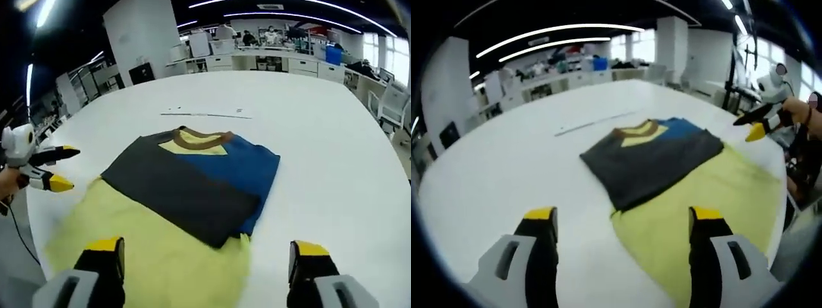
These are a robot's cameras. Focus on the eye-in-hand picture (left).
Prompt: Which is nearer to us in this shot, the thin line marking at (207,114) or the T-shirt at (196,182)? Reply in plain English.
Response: Between the thin line marking at (207,114) and the T-shirt at (196,182), the lens is nearest to the T-shirt.

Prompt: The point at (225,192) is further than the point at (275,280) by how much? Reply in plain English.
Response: The point at (225,192) is farther from the camera than the point at (275,280) by 0.101 metres.

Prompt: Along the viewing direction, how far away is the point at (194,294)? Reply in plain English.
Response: The range from the camera to the point at (194,294) is 0.119 metres.

